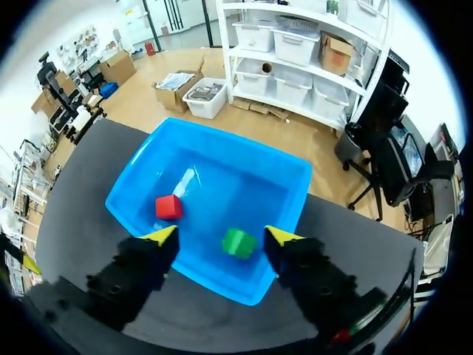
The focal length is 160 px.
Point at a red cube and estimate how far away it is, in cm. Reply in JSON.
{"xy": [168, 208], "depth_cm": 19.8}
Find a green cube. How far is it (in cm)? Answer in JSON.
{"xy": [238, 242], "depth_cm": 16.5}
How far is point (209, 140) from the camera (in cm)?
22.1
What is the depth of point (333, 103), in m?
0.890
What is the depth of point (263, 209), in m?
0.213
